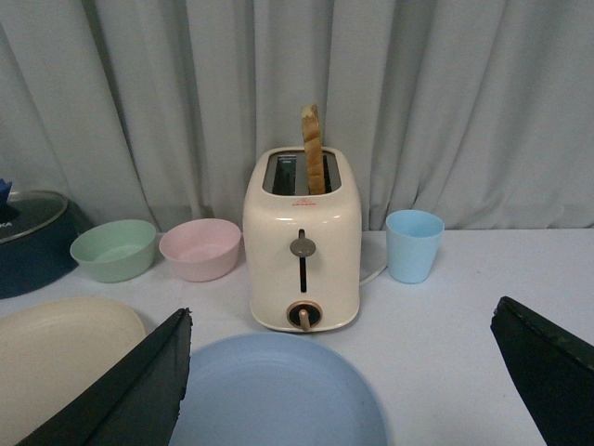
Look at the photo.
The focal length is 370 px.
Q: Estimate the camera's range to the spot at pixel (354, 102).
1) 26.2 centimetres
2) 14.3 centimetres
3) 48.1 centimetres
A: 3) 48.1 centimetres
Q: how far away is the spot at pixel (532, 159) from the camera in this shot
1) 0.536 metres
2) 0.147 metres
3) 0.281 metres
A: 1) 0.536 metres
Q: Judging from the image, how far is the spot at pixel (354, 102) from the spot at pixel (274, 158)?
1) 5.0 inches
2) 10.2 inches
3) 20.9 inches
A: 1) 5.0 inches
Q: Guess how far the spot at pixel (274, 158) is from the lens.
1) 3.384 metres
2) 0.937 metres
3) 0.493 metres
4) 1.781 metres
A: 3) 0.493 metres
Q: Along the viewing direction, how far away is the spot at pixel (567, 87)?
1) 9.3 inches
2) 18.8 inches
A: 2) 18.8 inches
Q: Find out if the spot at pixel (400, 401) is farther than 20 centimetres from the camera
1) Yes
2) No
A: 1) Yes
